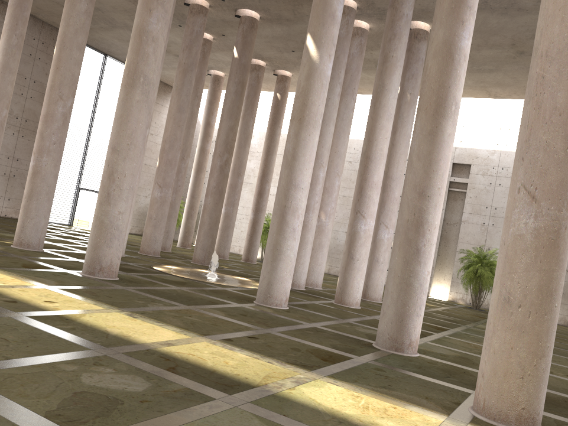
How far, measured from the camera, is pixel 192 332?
26.8 ft

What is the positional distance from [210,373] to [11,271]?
660 centimetres

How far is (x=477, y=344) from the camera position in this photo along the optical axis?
12943 millimetres

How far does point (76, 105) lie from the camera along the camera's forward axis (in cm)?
3051

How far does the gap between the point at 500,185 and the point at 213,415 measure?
999 inches

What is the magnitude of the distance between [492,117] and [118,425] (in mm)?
27348

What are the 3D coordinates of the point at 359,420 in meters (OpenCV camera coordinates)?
(0.78, 2.16, 5.43)

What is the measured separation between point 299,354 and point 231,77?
15538 mm

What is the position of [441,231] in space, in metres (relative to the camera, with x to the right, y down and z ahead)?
(8.53, 0.99, 28.34)

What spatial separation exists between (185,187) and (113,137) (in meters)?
25.2

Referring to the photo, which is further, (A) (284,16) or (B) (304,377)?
(A) (284,16)

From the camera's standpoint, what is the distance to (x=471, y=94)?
26.2m

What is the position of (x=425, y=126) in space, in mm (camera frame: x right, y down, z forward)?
(2680, -1648, 9903)

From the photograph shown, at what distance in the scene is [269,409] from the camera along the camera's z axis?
5265mm

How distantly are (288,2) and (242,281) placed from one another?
1069cm

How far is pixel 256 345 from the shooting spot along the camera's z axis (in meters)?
8.12

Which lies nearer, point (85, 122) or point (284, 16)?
point (284, 16)

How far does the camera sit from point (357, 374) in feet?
24.4

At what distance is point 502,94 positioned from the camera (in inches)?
999

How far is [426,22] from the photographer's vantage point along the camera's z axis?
762 inches

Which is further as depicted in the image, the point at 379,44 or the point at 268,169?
the point at 268,169

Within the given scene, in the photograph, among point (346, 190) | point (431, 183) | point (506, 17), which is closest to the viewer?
point (431, 183)

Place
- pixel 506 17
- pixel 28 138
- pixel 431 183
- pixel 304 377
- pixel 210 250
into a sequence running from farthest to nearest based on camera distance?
1. pixel 28 138
2. pixel 210 250
3. pixel 506 17
4. pixel 431 183
5. pixel 304 377
